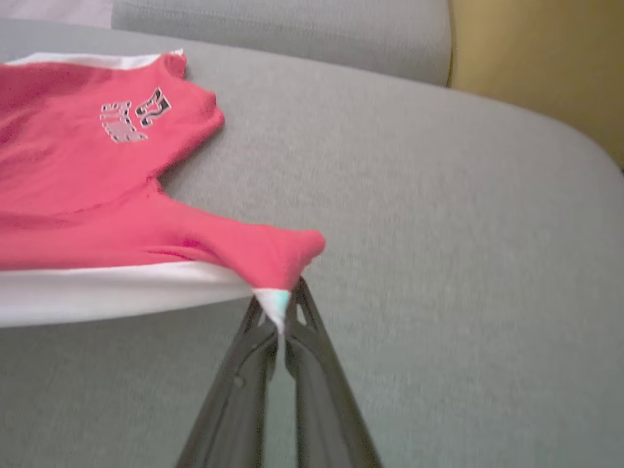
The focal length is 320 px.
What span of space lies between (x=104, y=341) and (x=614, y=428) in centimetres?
36.5

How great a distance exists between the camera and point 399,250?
0.27 m

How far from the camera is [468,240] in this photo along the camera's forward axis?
292mm

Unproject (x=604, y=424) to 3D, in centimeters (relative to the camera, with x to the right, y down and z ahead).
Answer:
(21.0, 13.6, 23.0)

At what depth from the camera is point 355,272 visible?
0.25m

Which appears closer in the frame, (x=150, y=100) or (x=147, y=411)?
(x=147, y=411)

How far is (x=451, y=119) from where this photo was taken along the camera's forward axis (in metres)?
0.39

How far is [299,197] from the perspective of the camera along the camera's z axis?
28.3cm

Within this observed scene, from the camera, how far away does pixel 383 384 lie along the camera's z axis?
215 mm

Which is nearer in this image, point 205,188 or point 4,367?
point 4,367

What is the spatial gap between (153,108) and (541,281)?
0.38 meters

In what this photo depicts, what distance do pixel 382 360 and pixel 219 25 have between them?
530 mm

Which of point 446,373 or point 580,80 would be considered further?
point 580,80

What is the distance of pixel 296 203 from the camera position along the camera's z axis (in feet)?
0.92

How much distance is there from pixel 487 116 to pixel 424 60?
19.3cm

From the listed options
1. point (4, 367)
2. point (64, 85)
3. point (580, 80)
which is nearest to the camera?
point (4, 367)

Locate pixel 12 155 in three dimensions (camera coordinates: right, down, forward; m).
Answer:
(-0.243, -0.066, 0.238)

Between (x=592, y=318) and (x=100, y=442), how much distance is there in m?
0.38

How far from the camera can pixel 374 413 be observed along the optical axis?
20.5 cm

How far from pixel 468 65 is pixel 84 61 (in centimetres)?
50.5

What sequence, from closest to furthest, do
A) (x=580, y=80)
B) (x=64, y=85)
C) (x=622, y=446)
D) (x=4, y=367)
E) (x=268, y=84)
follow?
1. (x=4, y=367)
2. (x=622, y=446)
3. (x=64, y=85)
4. (x=268, y=84)
5. (x=580, y=80)

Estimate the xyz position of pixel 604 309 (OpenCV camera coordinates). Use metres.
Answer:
(0.246, 0.063, 0.283)

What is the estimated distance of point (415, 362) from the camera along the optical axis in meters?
0.23
